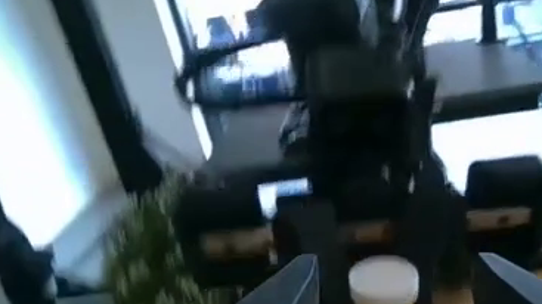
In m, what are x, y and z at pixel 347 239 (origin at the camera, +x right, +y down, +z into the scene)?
(0.037, 0.042, 0.223)

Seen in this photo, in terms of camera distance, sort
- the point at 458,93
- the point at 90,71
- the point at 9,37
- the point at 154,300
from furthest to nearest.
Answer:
the point at 9,37, the point at 458,93, the point at 90,71, the point at 154,300

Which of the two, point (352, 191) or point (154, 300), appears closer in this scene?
point (352, 191)

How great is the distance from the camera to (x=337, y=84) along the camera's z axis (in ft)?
0.718

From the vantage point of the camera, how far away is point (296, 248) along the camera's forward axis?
8.65 inches

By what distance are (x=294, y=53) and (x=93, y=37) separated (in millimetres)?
396

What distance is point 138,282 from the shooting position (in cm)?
52.9

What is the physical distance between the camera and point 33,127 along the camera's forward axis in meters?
2.868

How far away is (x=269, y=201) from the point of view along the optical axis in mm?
233

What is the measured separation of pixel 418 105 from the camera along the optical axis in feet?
0.750

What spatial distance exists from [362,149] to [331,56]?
4.7 centimetres

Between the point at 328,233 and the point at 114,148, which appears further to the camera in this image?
the point at 114,148

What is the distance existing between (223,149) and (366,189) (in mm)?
1025

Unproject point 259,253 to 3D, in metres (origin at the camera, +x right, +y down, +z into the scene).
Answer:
(-0.005, 0.050, 0.239)

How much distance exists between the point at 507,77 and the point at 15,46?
258.3 cm

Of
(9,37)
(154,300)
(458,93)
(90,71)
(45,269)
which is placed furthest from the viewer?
(9,37)

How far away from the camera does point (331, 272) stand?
205 millimetres

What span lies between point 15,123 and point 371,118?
9.501 ft

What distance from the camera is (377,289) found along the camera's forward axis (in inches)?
6.81

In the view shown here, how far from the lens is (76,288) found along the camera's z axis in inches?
31.89

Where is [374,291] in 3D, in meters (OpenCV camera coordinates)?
(0.039, 0.053, 0.173)

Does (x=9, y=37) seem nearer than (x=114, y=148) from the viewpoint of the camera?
No

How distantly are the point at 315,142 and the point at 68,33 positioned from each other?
1.465 feet
